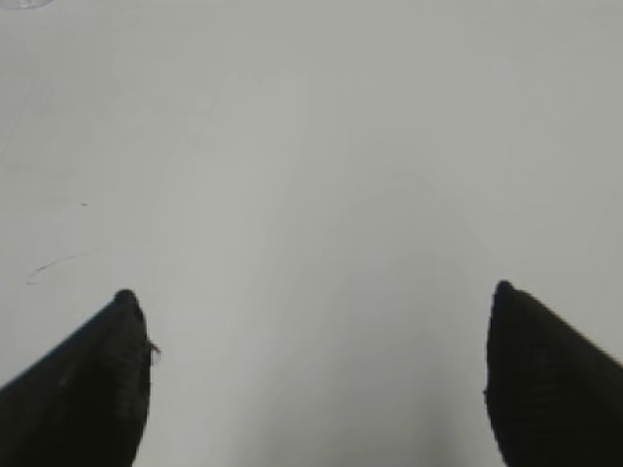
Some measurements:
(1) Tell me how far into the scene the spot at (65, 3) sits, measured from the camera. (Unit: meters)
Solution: Depth: 0.481 meters.
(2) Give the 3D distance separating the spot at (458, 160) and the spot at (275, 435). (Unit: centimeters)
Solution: About 19.9 centimeters apart.
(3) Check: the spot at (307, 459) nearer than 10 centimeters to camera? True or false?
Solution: false
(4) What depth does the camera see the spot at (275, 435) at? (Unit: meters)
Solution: 0.314 meters, roughly.
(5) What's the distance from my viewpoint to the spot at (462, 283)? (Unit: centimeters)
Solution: I'd say 35.7 centimeters.
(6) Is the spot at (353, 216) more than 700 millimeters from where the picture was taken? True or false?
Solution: false
